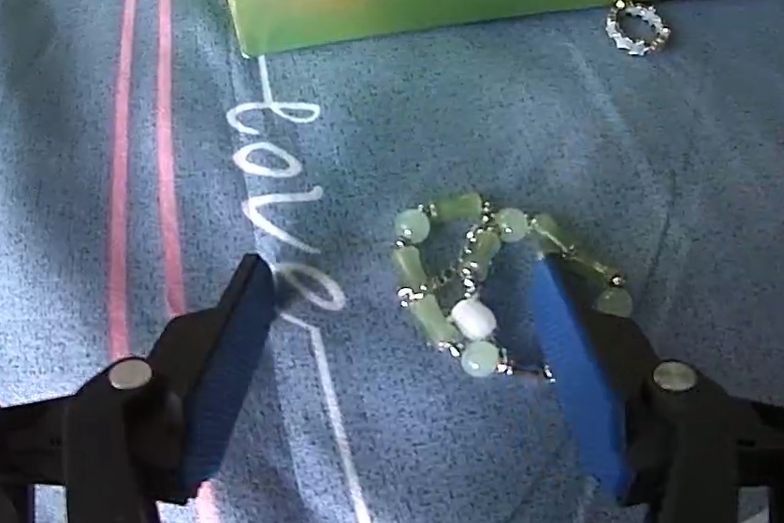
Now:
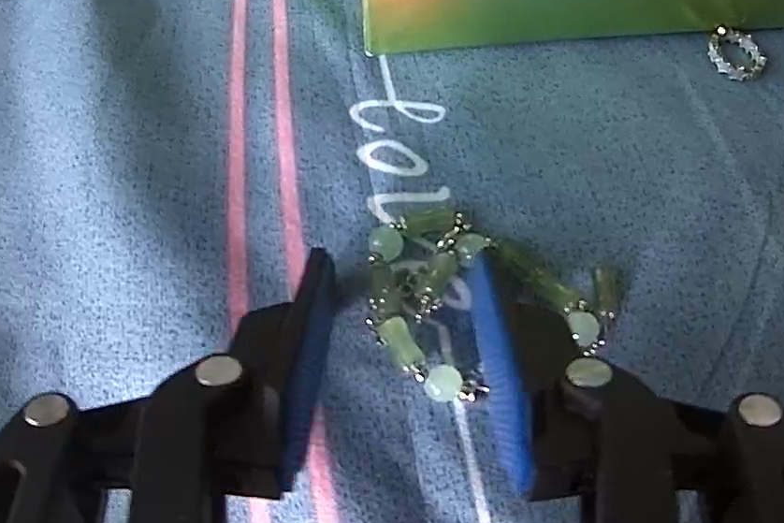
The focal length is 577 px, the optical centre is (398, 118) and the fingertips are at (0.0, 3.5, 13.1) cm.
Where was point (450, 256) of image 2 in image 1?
[321, 257]
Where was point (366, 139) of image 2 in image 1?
[241, 143]
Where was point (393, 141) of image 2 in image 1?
[267, 143]
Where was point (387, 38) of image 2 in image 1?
[265, 39]
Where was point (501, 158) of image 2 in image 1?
[377, 154]
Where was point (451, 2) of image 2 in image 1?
out of view
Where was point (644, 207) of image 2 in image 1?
[529, 196]
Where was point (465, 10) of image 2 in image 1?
[339, 4]
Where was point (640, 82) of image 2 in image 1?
[529, 65]
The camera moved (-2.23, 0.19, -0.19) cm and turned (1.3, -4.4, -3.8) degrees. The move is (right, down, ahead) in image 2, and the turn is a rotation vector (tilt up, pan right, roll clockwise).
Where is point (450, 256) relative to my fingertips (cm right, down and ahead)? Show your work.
In image 1: (321, 257)
Lens distortion: small
Without the rotation = (321, 257) rotated by (-1.3, 4.4, 3.8) degrees = (356, 266)
Shift in x = 356 - 450 = -94 px
Pixels from centre = 356 - 398 = -42 px
Depth = (focal length · move right - pixels from centre · move ahead) / shift = (577 · (-2.23) - (-42) · (-0.19)) / (-94) = (-1286.71 - 7.98) / (-94) = -1294.69 / (-94) = 13.8 cm
Right of the camera = (x - centre x) · depth / focal length = (450 - 398) · 13.8 / 577 = 1.2 cm
Down from the camera = (y - centre y) · depth / focal length = (256 - 118) · 13.8 / 577 = 3.3 cm
Offset = (right, down, depth) - fingertips = (1.2, 3.3, 13.8) - (0.0, 3.5, 13.1) = (1.2, -0.2, 0.7) cm
Between the fingers? maybe
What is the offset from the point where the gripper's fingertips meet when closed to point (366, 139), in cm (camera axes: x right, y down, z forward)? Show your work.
In image 1: (241, 143)
Lens distortion: small
Without the rotation = (241, 143) rotated by (-1.3, 4.4, 3.8) degrees = (286, 147)
Shift in x = 286 - 366 = -80 px
Pixels from centre = 286 - 398 = -112 px
Depth = (focal length · move right - pixels from centre · move ahead) / shift = (577 · (-2.23) - (-112) · (-0.19)) / (-80) = (-1286.71 - 21.28) / (-80) = -1307.99 / (-80) = 16.3 cm
Right of the camera = (x - centre x) · depth / focal length = (366 - 398) · 16.3 / 577 = -0.9 cm
Down from the camera = (y - centre y) · depth / focal length = (139 - 118) · 16.3 / 577 = 0.6 cm
Offset = (right, down, depth) - fingertips = (-0.9, 0.6, 16.3) - (0.0, 3.5, 13.1) = (-0.9, -2.9, 3.2) cm
Between the fingers? no
